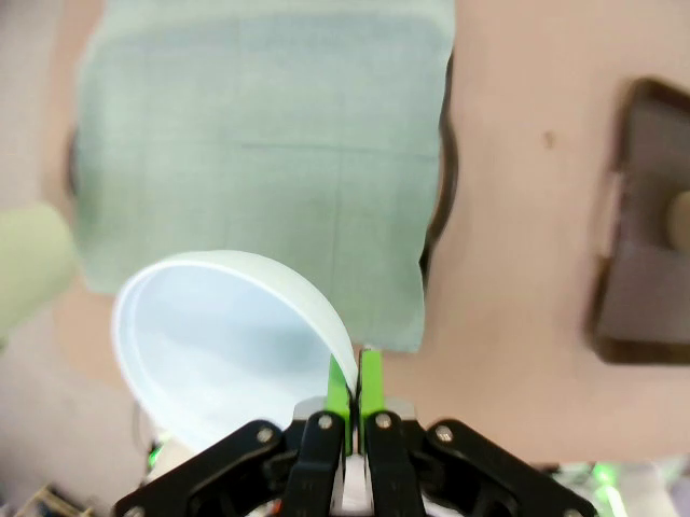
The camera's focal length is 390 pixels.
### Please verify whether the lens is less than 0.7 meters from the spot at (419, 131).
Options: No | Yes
Yes

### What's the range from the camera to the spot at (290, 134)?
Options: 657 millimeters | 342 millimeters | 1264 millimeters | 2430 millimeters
342 millimeters

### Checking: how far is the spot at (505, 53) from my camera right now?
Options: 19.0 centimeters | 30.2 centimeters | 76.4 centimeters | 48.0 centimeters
30.2 centimeters

